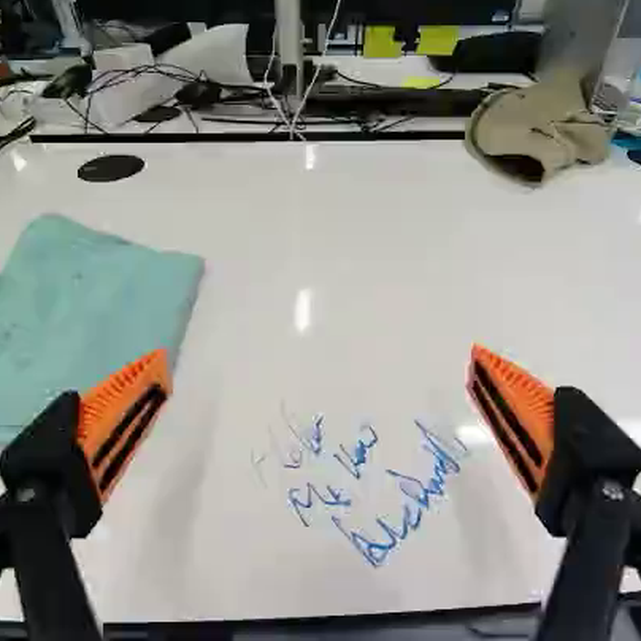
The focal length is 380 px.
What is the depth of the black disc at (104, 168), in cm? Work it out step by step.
Real size ≈ 8.5 cm
Edge pixels: (80, 168), (142, 168)
Size in pixels = 142 - 80 = 62 px
Distance = focal length × real size / size in pixels = 380 × 8.5 / 62 = 52.1 cm
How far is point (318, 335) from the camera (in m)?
0.29
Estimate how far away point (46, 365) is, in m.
0.25
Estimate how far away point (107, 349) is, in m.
0.26
